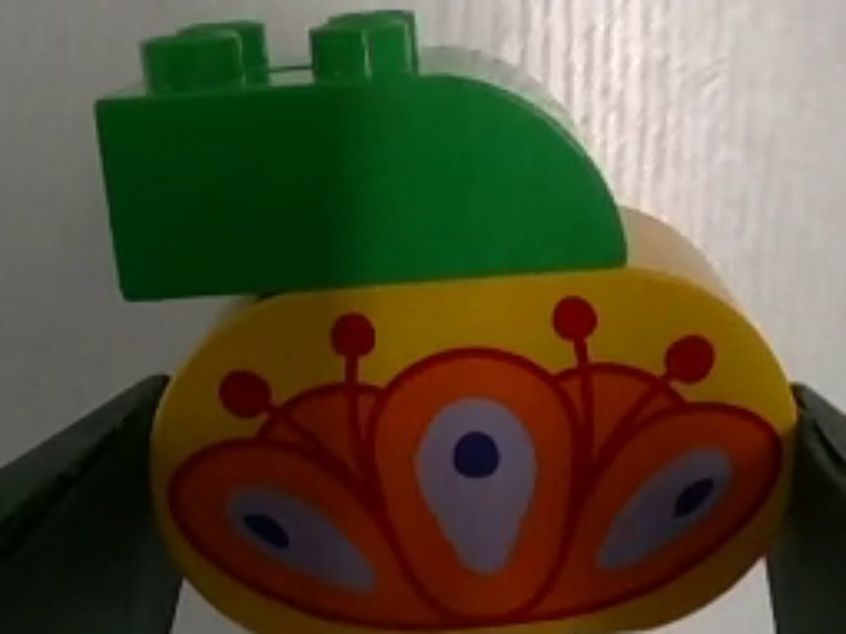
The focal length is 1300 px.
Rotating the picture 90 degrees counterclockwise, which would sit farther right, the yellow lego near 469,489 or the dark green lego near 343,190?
the yellow lego
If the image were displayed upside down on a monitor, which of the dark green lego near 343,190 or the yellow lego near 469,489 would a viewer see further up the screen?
the yellow lego
